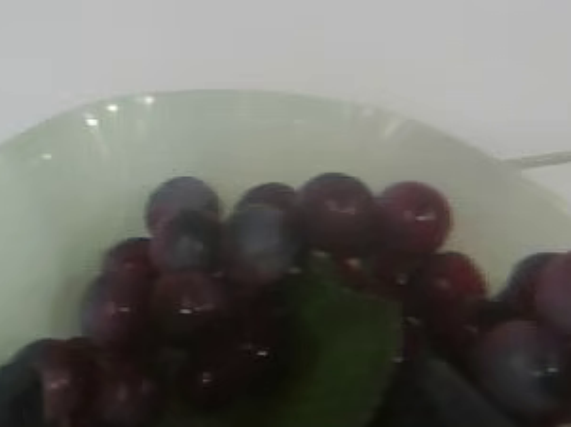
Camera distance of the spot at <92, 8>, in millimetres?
around 328 millimetres
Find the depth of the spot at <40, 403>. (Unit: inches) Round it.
around 4 inches
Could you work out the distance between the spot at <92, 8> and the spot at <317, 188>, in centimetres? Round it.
around 16 centimetres
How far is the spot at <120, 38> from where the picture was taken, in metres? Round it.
around 0.32 metres
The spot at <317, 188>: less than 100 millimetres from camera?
nope
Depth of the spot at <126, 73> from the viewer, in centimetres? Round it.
around 31 centimetres
